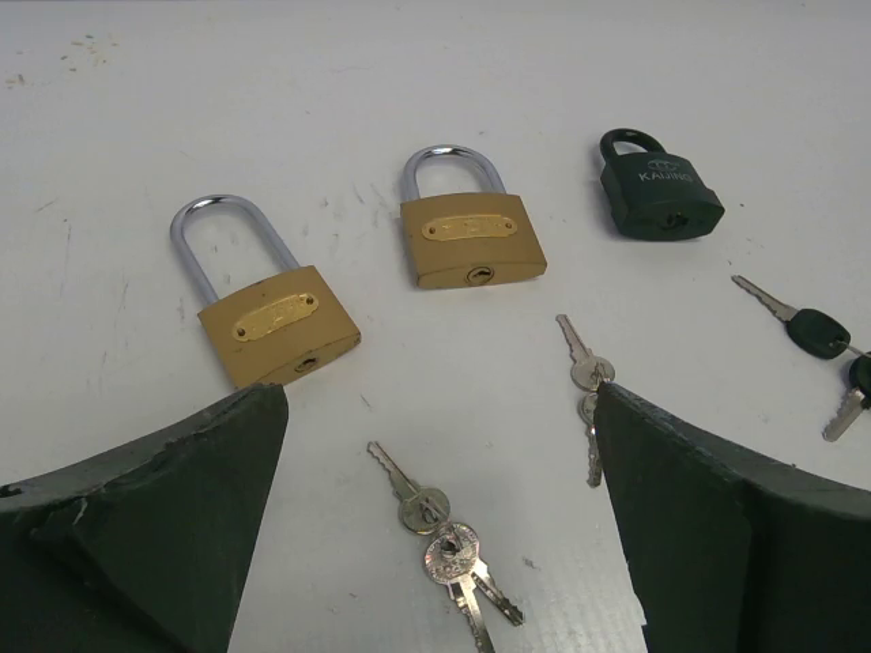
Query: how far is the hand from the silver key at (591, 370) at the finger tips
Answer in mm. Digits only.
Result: 124
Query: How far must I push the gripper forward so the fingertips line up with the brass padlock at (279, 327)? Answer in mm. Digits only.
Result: 64
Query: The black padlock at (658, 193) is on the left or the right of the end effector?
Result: right
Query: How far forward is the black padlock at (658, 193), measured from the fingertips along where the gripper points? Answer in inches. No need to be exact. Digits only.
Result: 6
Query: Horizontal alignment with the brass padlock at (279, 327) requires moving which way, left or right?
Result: left
